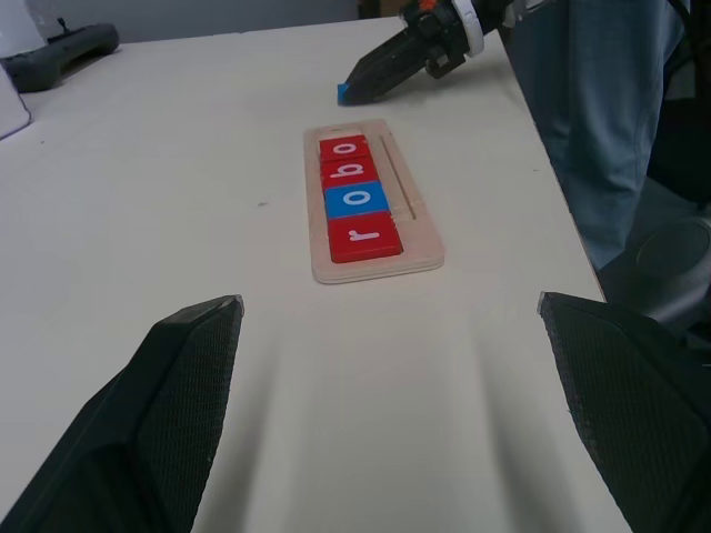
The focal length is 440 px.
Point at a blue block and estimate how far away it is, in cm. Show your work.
Position in the image: (363, 199)
Edges: (326, 203), (384, 196)
Apparent span = √((384 − 326)² + (203 − 196)²) = 58 px
Actual span ≈ 3.2 cm
Depth = focal length × actual span / apparent span = 440 × 3.2 / 58 = 24.3 cm
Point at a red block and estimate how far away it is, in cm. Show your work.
Position in the image: (363, 238)
Edges: (330, 242), (396, 233)
Apparent span = √((396 − 330)² + (242 − 233)²) = 67 px
Actual span ≈ 3.3 cm
Depth = focal length × actual span / apparent span = 440 × 3.3 / 67 = 21.7 cm
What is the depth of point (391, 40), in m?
0.330
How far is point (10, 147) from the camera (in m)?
0.360
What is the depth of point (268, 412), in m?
0.154
